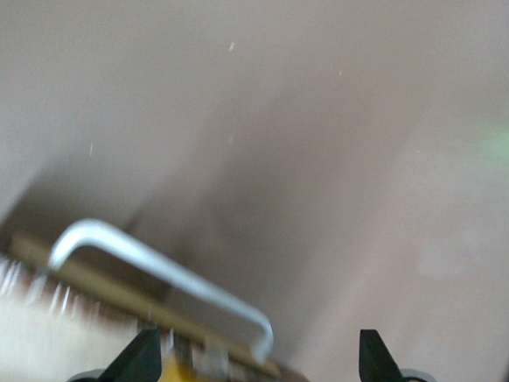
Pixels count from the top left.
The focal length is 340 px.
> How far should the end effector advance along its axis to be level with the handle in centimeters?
13.1 centimeters.
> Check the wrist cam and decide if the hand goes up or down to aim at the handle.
Up.
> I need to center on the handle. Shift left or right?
Left.
